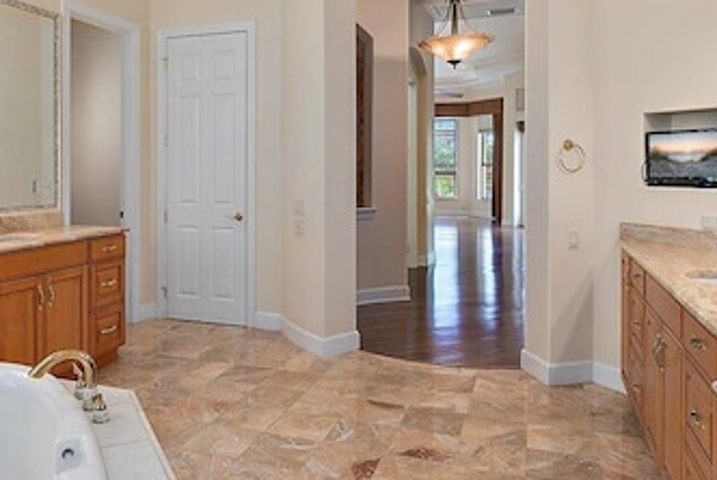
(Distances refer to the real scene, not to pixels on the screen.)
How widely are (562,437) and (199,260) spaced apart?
312 cm

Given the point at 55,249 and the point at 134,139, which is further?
the point at 134,139

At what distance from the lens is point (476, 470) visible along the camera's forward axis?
9.10ft

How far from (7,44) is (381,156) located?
146 inches

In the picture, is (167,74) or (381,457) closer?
(381,457)

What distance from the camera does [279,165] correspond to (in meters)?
4.75

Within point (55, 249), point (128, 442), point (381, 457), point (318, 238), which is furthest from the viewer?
point (318, 238)

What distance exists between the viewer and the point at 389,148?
20.9 feet

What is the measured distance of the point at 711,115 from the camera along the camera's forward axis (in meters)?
3.28

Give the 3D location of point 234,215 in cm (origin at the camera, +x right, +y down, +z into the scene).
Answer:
(-106, -22, 489)

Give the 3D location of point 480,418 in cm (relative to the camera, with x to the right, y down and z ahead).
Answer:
(62, 92, 333)

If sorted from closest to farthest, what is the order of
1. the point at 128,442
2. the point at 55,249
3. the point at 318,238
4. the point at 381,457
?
1. the point at 128,442
2. the point at 381,457
3. the point at 55,249
4. the point at 318,238

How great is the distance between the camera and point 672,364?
2319 mm

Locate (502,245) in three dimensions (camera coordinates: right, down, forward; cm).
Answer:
(229, 5, 1023)

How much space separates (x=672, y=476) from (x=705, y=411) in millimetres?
506

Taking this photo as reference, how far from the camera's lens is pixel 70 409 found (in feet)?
5.88

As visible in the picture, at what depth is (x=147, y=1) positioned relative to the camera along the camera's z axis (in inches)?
192

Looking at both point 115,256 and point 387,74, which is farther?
point 387,74

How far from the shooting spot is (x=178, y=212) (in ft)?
16.6

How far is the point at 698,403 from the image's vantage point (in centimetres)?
200

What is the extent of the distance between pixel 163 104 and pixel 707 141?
3.91 metres

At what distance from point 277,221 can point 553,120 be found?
7.26 feet

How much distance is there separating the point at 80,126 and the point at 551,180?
4.18m
